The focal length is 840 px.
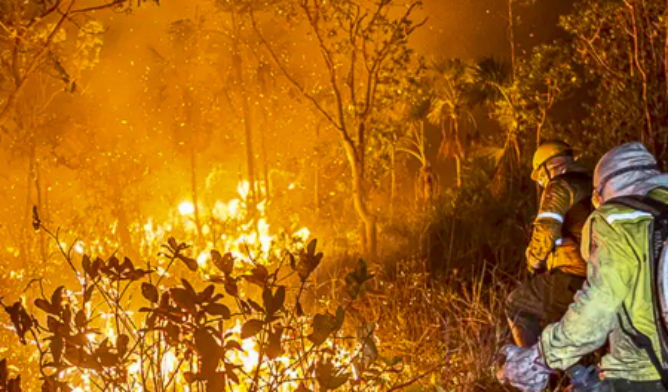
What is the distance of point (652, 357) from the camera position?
298cm

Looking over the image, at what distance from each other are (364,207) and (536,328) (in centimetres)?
1117

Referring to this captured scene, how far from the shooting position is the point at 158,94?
39.4m

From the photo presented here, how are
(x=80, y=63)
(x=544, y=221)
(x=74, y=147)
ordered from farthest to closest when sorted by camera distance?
1. (x=74, y=147)
2. (x=80, y=63)
3. (x=544, y=221)

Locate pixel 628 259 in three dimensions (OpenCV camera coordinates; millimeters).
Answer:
(1069, 228, 3009)

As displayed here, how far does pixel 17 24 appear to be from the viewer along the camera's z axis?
41.2 ft

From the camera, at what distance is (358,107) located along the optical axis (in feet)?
55.4

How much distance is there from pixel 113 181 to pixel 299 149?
9790 millimetres

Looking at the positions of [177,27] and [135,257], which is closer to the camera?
[135,257]

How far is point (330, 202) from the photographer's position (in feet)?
105

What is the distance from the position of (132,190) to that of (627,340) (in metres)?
36.0

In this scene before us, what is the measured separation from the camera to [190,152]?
40754mm

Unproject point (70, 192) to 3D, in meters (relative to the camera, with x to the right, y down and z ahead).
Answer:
(-12.94, -0.16, 41.62)

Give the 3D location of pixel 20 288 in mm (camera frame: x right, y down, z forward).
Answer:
(-3079, 913, 8259)

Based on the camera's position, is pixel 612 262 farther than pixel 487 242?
No

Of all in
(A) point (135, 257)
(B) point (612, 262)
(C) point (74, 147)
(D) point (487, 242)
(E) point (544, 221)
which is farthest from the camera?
(C) point (74, 147)

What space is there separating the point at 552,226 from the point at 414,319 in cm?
129

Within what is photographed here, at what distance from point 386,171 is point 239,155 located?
12963 mm

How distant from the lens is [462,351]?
5672 millimetres

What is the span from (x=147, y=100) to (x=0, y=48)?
22.8 meters

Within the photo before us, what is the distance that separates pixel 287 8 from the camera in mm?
16373

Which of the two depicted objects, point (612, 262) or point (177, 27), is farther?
point (177, 27)

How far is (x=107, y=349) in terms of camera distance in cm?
345
